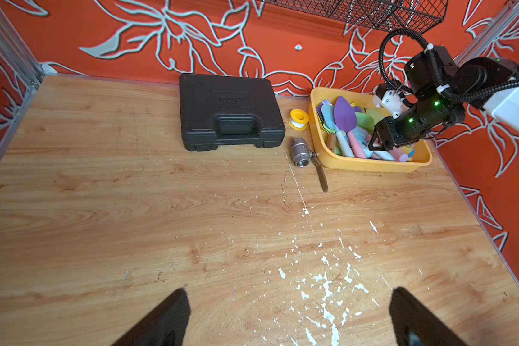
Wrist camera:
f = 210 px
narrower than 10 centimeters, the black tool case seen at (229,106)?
nope
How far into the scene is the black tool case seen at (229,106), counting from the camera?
From the viewpoint of this photo, the black tool case seen at (229,106) is 494 millimeters away.
